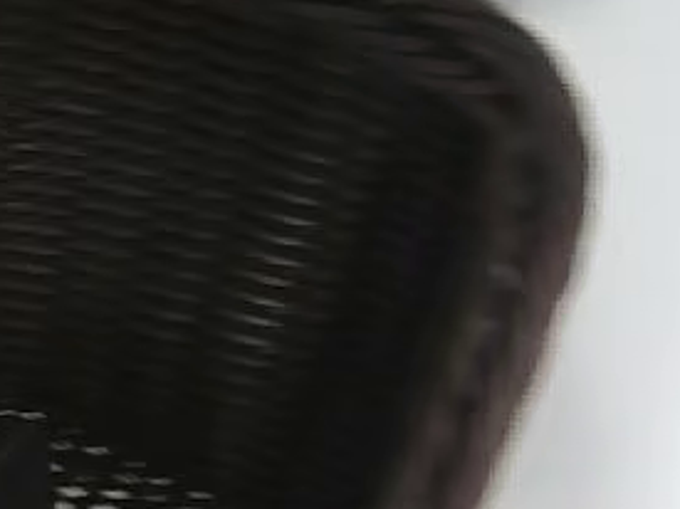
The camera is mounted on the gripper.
1. How far apart are the surface at 631,174 and the spot at pixel 456,166 in real space, point to point, in meters? Reply in plain English.
Just about 0.042 metres.
2. Tell me the distance from the viewpoint to the spot at pixel 456,166. [meters] Reply in plain English.
Its depth is about 0.289 metres.
3. camera to the surface at 631,174 distance pls
[meters] Reply in plain English.
Close to 0.292 metres.
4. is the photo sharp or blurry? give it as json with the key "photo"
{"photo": "blurry"}
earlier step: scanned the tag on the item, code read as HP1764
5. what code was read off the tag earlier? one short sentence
the code read off the tag was HP1764.
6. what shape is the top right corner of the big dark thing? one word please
rounded
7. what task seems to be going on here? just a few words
can't tell from this view
